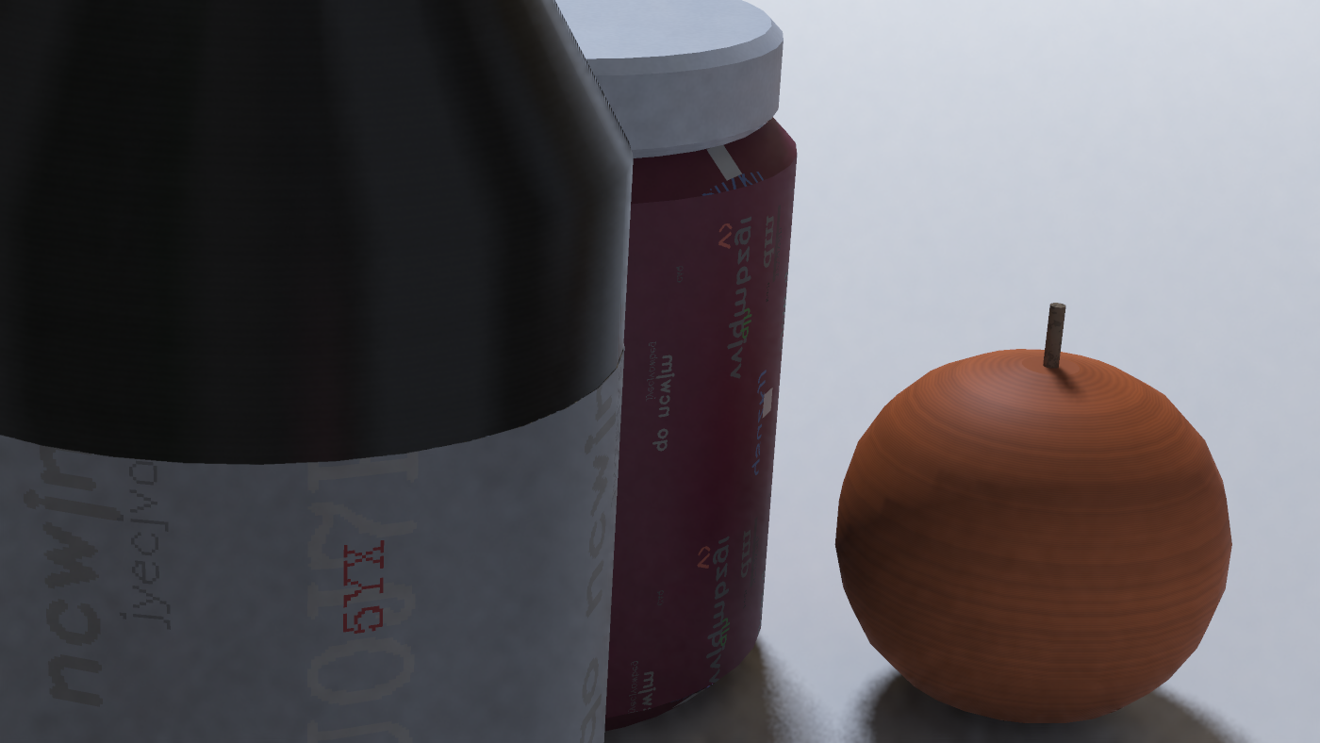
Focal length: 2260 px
I want to know how far the surface at (284, 610) is from the camera.
(A) 181 mm (B) 116 mm (C) 74 mm

A

Quick one: depth of the surface at (787, 315)?
(A) 568 mm (B) 319 mm

A

What's the length of the vector from the surface at (507, 387) to the surface at (671, 417)?
(A) 93 mm (B) 156 mm

B

Can you measure the surface at (787, 315) to the surface at (387, 340)?
(A) 211 mm (B) 112 mm (C) 396 mm (D) 60 mm

C

Report the depth value at the surface at (507, 387).
(A) 486 mm (B) 185 mm (C) 299 mm (D) 114 mm

B

Which has more distance from the camera: the surface at (671, 417) or the surface at (387, 340)?
(A) the surface at (387, 340) (B) the surface at (671, 417)

B

